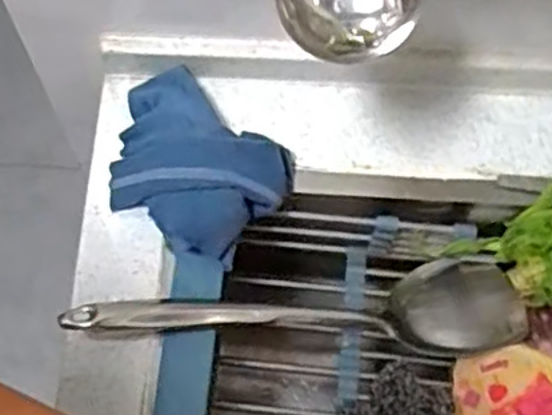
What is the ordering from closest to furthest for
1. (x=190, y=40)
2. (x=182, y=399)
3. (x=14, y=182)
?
(x=182, y=399), (x=190, y=40), (x=14, y=182)

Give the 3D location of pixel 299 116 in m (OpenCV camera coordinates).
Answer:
(0.019, -0.073, 0.643)

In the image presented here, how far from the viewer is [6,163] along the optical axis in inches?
61.70

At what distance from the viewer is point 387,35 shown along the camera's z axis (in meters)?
0.46

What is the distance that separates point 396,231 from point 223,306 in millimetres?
157

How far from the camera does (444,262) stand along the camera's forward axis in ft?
2.21

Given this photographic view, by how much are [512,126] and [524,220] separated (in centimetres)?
10.3

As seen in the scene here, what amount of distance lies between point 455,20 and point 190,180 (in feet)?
0.77

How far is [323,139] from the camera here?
637mm

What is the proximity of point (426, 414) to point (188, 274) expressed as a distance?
20.5 cm

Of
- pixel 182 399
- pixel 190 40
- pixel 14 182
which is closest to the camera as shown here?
pixel 182 399

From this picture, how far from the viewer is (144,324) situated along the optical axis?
1.807 feet

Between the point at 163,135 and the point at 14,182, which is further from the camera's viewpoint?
the point at 14,182

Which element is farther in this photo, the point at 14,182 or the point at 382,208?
the point at 14,182

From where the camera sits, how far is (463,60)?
2.082 ft

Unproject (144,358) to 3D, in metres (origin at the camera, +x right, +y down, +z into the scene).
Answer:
(-0.095, 0.109, 0.564)

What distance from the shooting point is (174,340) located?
0.57 meters

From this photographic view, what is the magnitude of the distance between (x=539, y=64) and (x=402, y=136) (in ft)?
0.39

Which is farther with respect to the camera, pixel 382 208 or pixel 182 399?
pixel 382 208

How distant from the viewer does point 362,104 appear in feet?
2.12

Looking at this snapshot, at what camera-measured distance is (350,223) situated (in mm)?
631

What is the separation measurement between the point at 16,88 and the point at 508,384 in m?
1.45

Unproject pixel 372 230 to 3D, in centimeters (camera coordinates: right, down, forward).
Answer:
(7.7, 1.8, 63.2)
